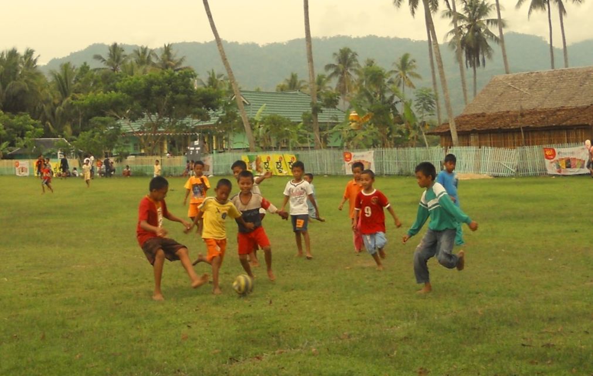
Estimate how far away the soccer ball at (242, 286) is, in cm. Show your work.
Opposite edges: (242, 274), (242, 295)
True span ~ 24.2 cm
Span in the image = 295 - 274 = 21 px
Focal length ~ 790 px
Depth = focal length * true span / span in the image = 790 * 24.2 / 21 = 910.4 cm
